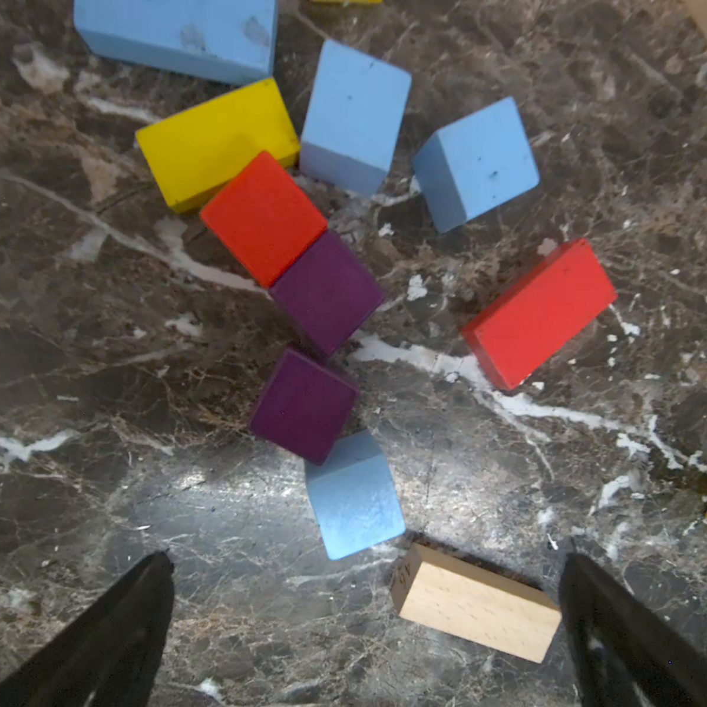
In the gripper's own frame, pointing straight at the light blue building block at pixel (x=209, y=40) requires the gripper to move up.
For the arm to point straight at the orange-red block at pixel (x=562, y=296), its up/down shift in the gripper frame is 3.4 centimetres up.
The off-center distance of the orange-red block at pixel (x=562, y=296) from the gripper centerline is 8.1 centimetres right.
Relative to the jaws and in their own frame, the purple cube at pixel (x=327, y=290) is 1.2 centimetres left, 4.6 centimetres up and 6.3 centimetres forward.
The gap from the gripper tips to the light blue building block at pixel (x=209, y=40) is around 15.9 centimetres.
